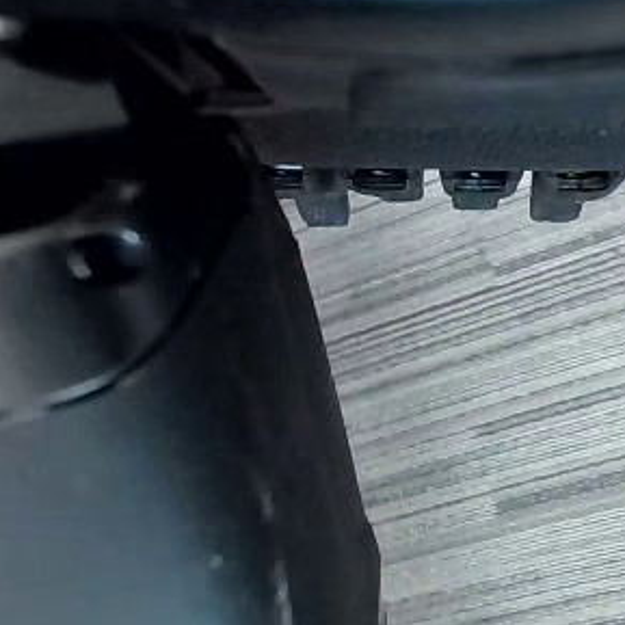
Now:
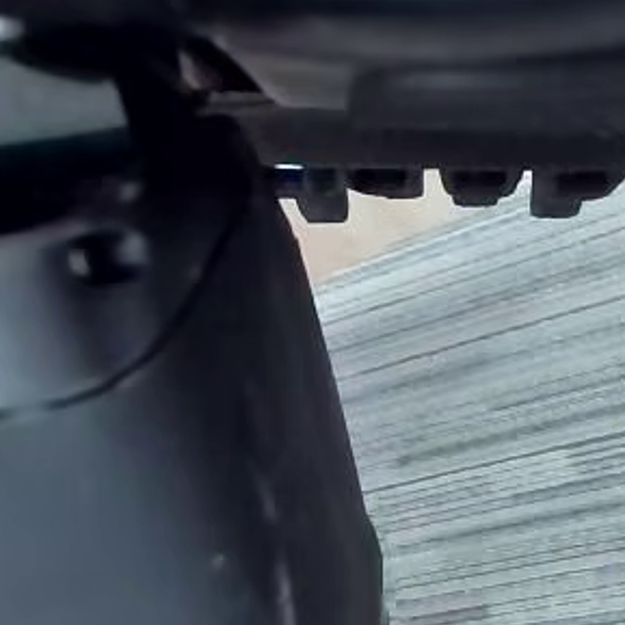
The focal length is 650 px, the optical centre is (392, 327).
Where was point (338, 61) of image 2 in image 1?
on the gripper
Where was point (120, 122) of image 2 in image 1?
on the gripper
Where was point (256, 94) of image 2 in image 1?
on the gripper
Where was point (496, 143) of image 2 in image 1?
on the gripper
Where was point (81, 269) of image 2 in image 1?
on the gripper
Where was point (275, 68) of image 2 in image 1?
on the gripper
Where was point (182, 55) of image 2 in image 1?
on the gripper
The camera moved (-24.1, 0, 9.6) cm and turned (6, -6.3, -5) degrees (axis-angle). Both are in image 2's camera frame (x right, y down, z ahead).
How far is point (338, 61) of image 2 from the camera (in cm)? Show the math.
Match in image 1: it moves with the camera, so can't triangulate
Estimated depth ≈ 5.4 cm
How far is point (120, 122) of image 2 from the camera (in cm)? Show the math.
Match in image 1: it moves with the camera, so can't triangulate
Estimated depth ≈ 5.0 cm
